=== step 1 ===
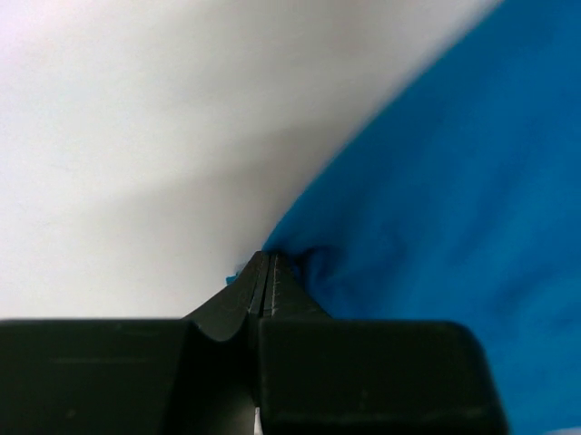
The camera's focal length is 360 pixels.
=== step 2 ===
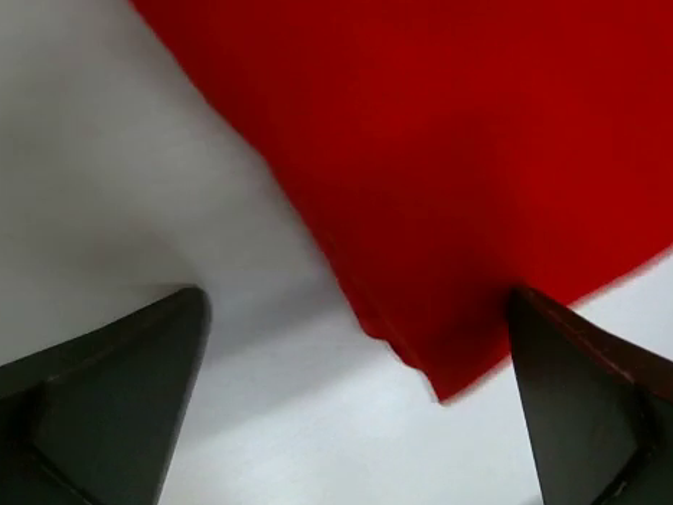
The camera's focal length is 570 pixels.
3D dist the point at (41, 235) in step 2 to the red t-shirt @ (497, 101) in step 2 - 0.115 meters
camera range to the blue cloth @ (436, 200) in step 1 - 0.125 meters
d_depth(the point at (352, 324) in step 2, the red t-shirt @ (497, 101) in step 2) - 0.046 meters
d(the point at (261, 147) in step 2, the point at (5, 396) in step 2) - 0.073 meters
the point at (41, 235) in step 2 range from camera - 0.129 meters
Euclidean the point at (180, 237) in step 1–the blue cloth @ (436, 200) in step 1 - 0.103 meters
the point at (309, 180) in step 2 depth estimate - 0.137 meters
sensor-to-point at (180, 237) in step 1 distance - 0.153 meters
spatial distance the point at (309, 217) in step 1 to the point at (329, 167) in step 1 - 0.023 meters
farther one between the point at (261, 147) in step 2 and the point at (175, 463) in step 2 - The point at (175, 463) in step 2
